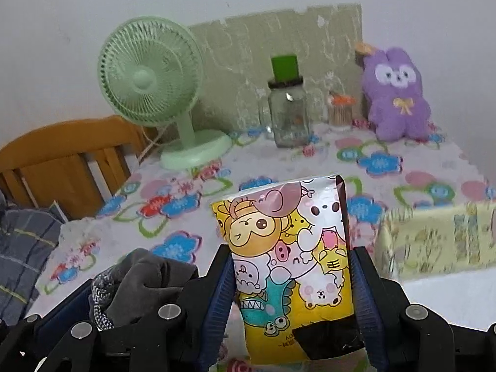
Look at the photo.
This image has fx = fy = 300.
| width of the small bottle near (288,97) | 0.08 m |
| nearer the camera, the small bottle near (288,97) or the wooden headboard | the small bottle |
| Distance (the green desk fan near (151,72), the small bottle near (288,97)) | 0.26 m |
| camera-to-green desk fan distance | 0.47 m |
